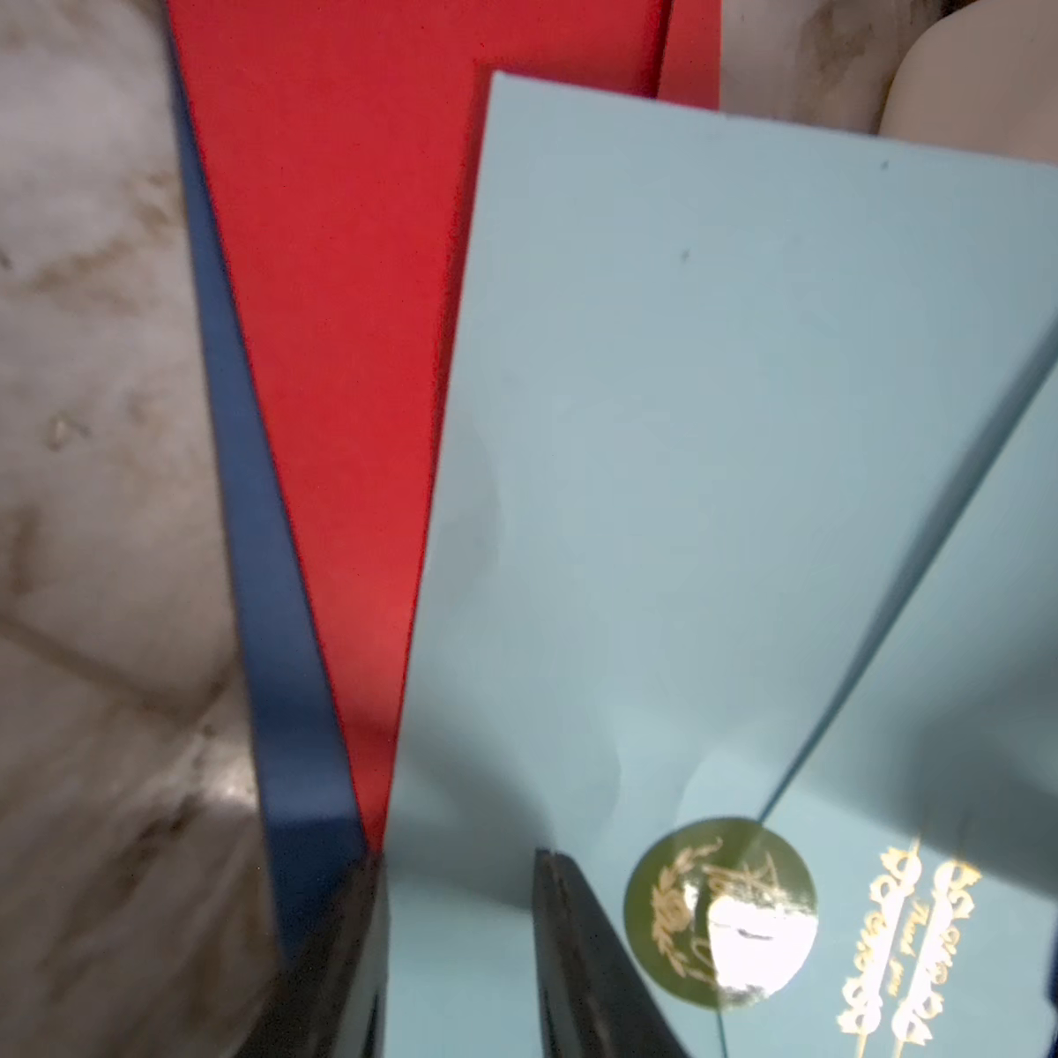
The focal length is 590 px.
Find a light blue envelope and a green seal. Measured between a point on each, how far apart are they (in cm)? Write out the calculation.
Light blue envelope: at (834, 376), depth ≈ 8.6 cm
Green seal: at (722, 905), depth ≈ 9.4 cm
Offset in the image plane ≈ 7.8 cm
Depth offset = 9.4 − 8.6 = 0.8 cm
Straight-line distance = √(offset in the image plane² + depth offset²) = √(7.8² + 0.8²) = 7.8 cm
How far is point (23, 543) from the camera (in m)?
0.062
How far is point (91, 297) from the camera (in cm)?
6.4
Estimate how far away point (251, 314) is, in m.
0.072
